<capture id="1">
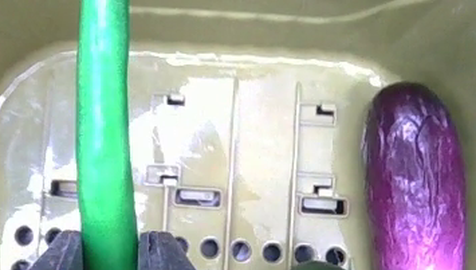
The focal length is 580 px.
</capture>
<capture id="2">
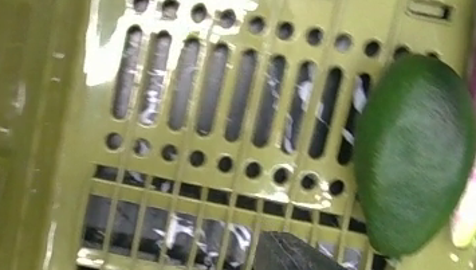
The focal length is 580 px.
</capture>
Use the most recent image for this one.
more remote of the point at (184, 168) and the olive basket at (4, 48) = The point at (184, 168).
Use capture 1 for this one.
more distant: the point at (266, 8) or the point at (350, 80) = The point at (350, 80).
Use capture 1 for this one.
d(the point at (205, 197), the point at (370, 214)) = 7.9 centimeters.
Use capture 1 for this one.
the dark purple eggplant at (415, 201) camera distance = 26.8 centimeters.
